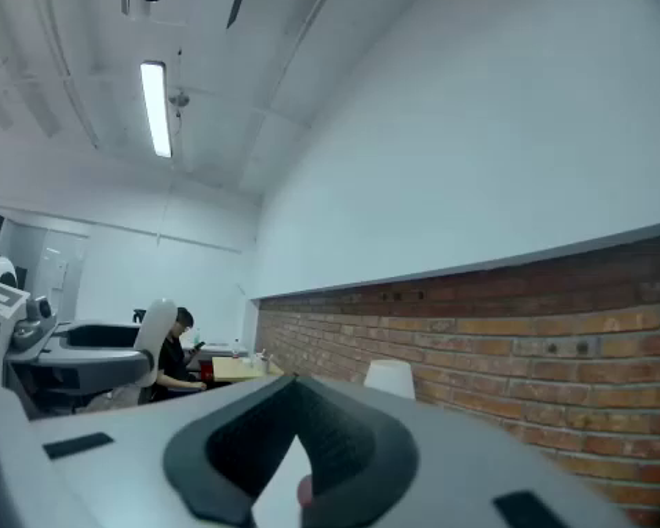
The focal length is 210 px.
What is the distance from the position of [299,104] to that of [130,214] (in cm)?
245.2

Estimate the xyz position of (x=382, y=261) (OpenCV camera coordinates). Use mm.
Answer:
(207, -12, 823)

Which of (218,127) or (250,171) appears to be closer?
(218,127)

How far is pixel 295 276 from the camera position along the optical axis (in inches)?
58.57

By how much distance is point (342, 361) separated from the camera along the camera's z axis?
1087 millimetres

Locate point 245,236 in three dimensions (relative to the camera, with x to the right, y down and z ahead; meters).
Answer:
(-1.199, -0.407, 2.844)

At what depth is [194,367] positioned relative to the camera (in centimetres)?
182.1

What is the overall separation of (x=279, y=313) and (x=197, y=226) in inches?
66.73

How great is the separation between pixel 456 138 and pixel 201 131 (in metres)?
2.447

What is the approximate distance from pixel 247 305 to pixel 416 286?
7.756ft

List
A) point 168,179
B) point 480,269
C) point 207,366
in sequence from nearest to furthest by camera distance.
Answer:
point 480,269 < point 207,366 < point 168,179

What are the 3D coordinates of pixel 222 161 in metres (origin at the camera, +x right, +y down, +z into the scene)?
(-1.364, -1.351, 2.373)

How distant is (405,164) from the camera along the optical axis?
80.0 cm

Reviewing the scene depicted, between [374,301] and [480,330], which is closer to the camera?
[480,330]

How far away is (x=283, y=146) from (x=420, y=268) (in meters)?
2.120

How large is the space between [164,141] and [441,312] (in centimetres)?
258.9

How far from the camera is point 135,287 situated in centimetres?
191.1

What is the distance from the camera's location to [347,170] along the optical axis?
116.2 centimetres

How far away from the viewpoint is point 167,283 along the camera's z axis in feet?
7.049

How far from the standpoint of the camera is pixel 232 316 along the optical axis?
2.528m

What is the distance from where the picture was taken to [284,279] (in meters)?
1.671

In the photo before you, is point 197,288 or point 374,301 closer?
point 374,301

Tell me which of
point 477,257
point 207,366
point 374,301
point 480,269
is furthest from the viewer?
point 207,366
